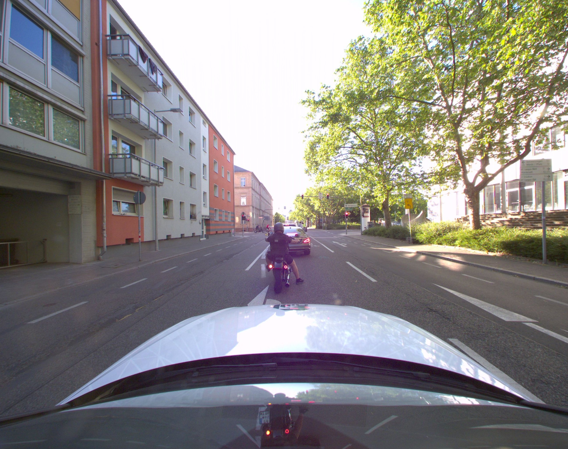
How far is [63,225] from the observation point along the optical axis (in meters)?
9.08

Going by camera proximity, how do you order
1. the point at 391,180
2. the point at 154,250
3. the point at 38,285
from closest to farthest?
the point at 38,285
the point at 154,250
the point at 391,180

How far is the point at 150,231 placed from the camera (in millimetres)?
12864

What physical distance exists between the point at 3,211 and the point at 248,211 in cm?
3978

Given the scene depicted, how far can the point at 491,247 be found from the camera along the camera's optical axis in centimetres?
942

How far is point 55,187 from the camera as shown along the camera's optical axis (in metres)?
8.37

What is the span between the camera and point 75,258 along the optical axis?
8.87 metres

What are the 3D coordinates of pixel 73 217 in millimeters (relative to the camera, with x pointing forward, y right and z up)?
(8882, -8967, 229)

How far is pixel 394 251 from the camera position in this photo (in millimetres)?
11644

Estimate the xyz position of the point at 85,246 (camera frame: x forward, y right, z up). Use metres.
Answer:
(8.99, -8.56, -0.99)

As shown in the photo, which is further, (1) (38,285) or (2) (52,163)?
(2) (52,163)

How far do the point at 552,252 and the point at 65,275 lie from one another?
16290 mm

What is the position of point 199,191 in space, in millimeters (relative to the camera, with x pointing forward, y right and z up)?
(19799, -8278, 2904)

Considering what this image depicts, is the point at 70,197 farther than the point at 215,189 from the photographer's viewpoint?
No

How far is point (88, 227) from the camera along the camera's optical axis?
9.13 meters

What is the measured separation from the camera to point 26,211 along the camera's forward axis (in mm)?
9077

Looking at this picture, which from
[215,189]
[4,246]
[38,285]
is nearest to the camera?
[38,285]

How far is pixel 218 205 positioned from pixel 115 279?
1907cm

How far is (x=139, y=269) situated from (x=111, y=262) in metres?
2.25

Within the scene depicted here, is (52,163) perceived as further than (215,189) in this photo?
No

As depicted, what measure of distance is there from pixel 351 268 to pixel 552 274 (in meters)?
5.38

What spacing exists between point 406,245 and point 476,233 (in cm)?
379

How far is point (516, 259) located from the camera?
26.4 ft
